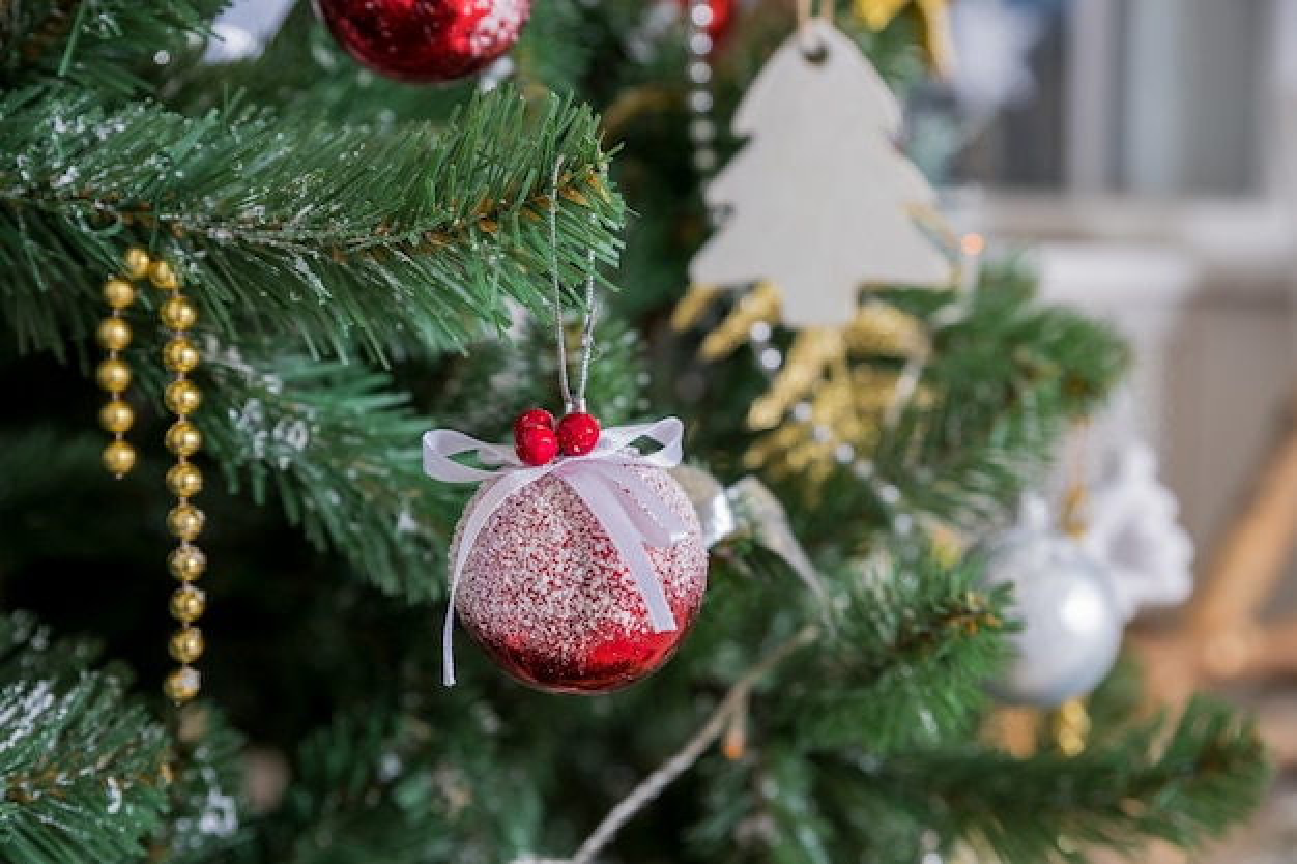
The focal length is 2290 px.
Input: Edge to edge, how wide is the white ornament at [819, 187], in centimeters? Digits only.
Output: 7.2
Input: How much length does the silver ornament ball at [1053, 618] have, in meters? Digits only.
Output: 0.056
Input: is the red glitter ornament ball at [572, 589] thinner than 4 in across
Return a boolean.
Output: True
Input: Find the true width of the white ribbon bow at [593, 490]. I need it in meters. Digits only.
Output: 0.062
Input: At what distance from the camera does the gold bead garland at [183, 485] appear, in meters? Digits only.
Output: 0.594
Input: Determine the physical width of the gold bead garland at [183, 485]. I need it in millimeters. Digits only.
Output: 9
